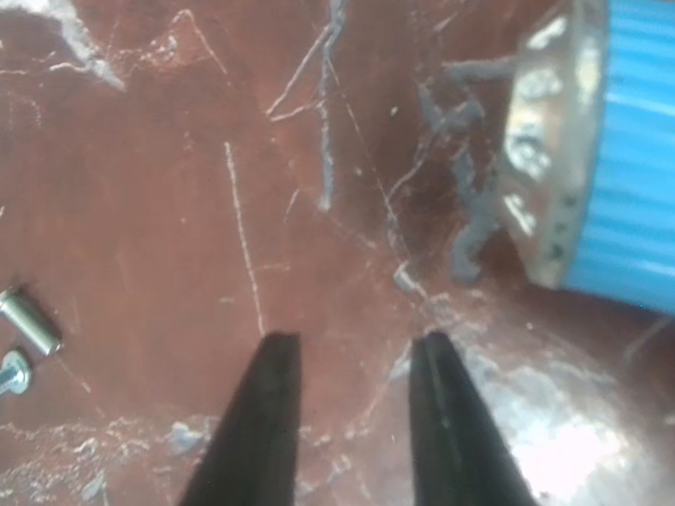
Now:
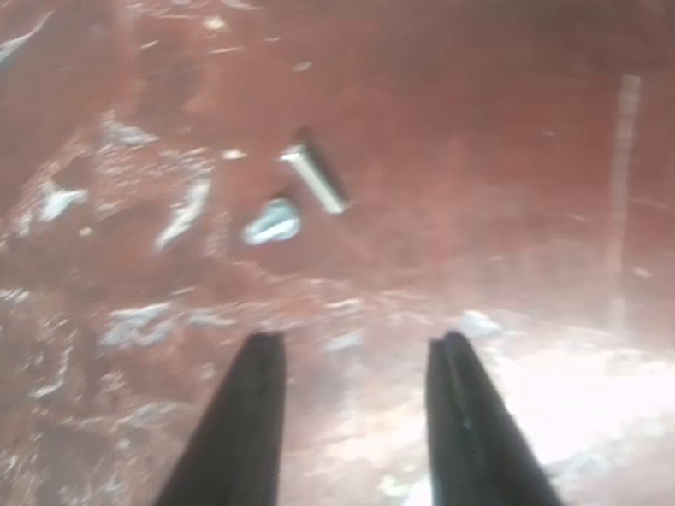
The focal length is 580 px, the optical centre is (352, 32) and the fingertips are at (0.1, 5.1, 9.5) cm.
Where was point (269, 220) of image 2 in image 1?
[12, 375]
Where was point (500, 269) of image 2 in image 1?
[184, 373]
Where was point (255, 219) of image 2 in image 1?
[2, 378]
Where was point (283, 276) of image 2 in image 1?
[35, 431]
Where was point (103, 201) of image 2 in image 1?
out of view
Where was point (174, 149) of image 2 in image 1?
out of view
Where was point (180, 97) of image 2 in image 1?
out of view
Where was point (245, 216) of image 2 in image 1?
out of view
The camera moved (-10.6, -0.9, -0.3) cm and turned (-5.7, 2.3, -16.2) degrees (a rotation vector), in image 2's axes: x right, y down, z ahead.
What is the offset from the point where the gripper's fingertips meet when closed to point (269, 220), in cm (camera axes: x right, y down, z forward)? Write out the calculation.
Same point in image 1: (12, 375)
Lens distortion: small
With the camera's turn undone = (12, 375) rotated by (5.7, -2.3, 16.2) degrees = (-78, 203)
Shift in x = -78 - 269 = -347 px
Pixels from centre = -78 - 352 = -430 px
Depth = (focal length * move right - pixels from centre * move ahead) / shift = (580 * (-10.6) - (-430) * (-0.3)) / (-347) = (-6148 - 129) / (-347) = -6277 / (-347) = 18.1 cm
Right of the camera: about -2.6 cm
Down from the camera: about 5.5 cm
Offset = (right, down, depth) - fingertips = (-2.6, 5.5, 18.1) - (0.1, 5.1, 9.5) = (-2.7, 0.4, 8.6) cm
Between the fingers? no
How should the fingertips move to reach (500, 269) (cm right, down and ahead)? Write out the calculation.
Same point in image 1: (184, 373)
Lens distortion: small
With the camera's turn undone = (184, 373) rotated by (5.7, -2.3, 16.2) degrees = (89, 244)
Shift in x = 89 - 500 = -411 px
Pixels from centre = 89 - 352 = -263 px
Depth = (focal length * move right - pixels from centre * move ahead) / shift = (580 * (-10.6) - (-263) * (-0.3)) / (-411) = (-6148 - 78.9) / (-411) = -6226.9 / (-411) = 15.2 cm
Right of the camera: about 3.9 cm
Down from the camera: about 5.8 cm
Offset = (right, down, depth) - fingertips = (3.9, 5.8, 15.2) - (0.1, 5.1, 9.5) = (3.8, 0.7, 5.7) cm
Between the fingers? no
